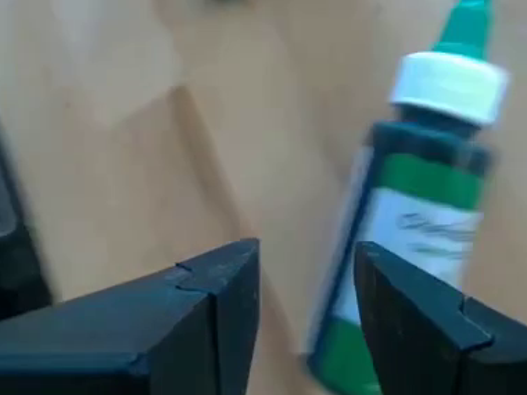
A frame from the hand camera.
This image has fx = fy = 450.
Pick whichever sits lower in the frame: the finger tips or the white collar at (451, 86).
the finger tips

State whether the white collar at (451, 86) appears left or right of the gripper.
right

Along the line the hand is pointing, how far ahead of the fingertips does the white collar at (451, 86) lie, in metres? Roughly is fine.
0.02 metres

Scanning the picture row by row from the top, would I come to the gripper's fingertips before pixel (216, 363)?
yes

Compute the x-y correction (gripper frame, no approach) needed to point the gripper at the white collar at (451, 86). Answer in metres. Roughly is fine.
0.03 metres to the right / 0.04 metres up

